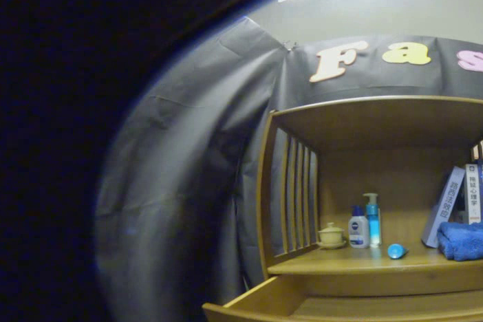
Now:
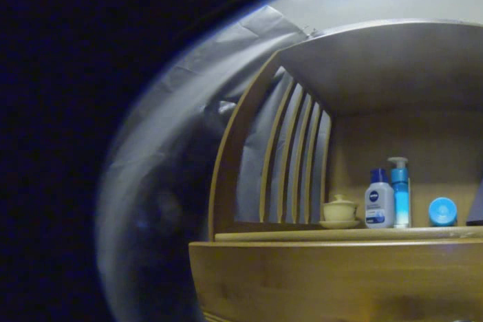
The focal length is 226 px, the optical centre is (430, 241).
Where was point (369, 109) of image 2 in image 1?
[347, 148]
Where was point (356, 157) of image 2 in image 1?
[339, 187]
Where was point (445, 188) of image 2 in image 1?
[405, 215]
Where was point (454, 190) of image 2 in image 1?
[412, 216]
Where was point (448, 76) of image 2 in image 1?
[407, 130]
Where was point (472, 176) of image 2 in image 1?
[425, 204]
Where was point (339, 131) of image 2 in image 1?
[324, 165]
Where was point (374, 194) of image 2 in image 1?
[355, 224]
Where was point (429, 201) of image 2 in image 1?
[393, 223]
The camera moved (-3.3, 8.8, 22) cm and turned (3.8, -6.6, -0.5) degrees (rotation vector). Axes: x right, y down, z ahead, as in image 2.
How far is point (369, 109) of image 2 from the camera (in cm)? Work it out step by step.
Match in image 1: (347, 148)
Lens distortion: too large to triangulate
Depth by eye ≈ 48.1 cm
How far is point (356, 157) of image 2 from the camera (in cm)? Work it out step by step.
Match in image 1: (339, 187)
Lens distortion: too large to triangulate
Depth by eye ≈ 51.6 cm
